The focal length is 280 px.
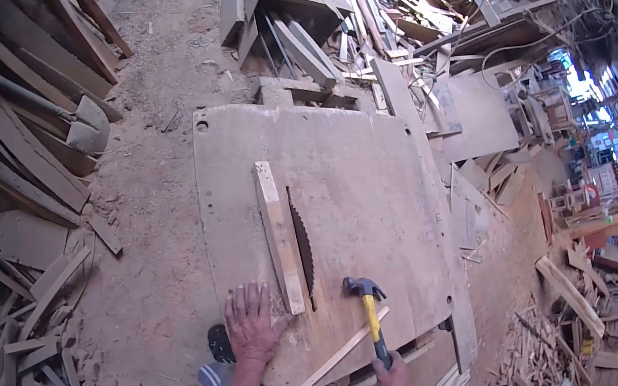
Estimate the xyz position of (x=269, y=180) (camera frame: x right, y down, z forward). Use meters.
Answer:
(-0.092, -0.030, 0.627)

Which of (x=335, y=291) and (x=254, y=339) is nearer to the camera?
(x=254, y=339)

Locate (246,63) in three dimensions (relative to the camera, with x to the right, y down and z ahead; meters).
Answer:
(-0.396, -0.786, 1.510)

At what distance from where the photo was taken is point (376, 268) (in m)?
0.731

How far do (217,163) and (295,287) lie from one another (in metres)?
0.334

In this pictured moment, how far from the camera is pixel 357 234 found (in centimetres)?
73.6

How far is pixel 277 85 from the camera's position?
0.868m

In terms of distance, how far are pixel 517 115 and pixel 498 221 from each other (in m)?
1.262

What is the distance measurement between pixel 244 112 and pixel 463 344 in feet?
3.962

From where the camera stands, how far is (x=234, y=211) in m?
0.607

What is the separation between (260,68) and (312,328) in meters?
1.472

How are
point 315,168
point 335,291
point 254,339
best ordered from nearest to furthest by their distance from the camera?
1. point 254,339
2. point 335,291
3. point 315,168

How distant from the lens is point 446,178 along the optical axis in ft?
6.612

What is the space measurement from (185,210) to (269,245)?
0.878 metres

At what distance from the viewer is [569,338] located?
2.357 metres

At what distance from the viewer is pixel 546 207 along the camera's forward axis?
3.517 meters

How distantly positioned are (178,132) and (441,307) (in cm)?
142.4

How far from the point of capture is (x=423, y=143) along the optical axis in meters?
1.158

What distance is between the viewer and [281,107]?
739 millimetres

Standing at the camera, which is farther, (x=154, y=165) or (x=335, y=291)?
(x=154, y=165)

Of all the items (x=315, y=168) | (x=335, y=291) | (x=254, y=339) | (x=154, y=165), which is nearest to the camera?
(x=254, y=339)

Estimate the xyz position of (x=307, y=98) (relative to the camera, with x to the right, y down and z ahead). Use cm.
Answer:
(-1.3, -35.0, 97.1)

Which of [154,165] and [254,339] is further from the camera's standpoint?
[154,165]
